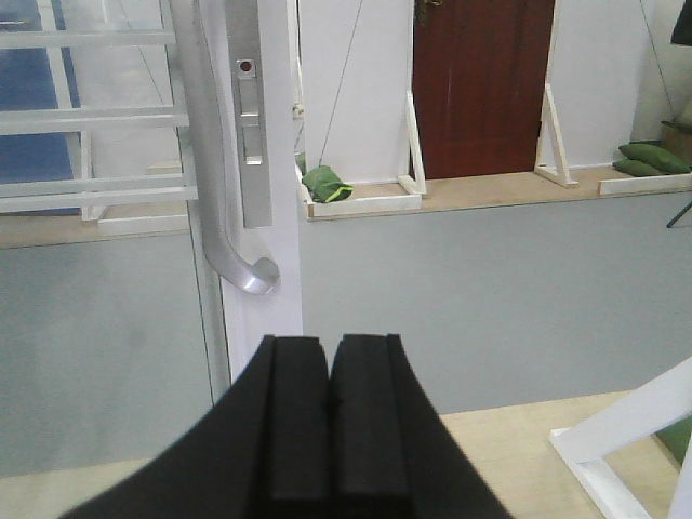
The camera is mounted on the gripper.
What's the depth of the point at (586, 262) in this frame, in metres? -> 2.309 m.
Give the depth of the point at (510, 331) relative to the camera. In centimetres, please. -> 181.3 cm.
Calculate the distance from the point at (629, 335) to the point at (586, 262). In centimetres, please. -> 58.2 cm.
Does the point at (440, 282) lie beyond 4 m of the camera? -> No.
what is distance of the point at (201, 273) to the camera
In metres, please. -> 0.523 m.
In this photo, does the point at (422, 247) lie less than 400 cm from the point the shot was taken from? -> Yes.
